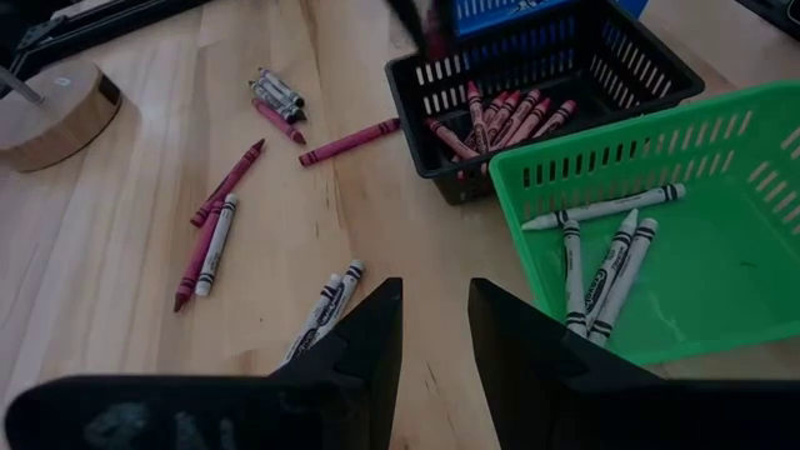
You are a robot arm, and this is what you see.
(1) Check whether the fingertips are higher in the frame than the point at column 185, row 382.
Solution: Yes.
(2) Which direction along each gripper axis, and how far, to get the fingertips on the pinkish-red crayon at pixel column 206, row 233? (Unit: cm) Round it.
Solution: The gripper should go 16 centimetres left, 5 centimetres down and 18 centimetres forward.
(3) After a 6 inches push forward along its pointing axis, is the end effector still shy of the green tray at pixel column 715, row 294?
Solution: no
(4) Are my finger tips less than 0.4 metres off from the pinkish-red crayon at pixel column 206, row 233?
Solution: yes
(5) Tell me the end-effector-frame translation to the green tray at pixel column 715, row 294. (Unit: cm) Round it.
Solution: In the end effector's own frame, reaching the green tray at pixel column 715, row 294 takes a move of 15 centimetres right, 4 centimetres down and 8 centimetres forward.
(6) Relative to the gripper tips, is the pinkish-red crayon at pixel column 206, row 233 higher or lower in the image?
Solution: The pinkish-red crayon at pixel column 206, row 233 is higher in the image.
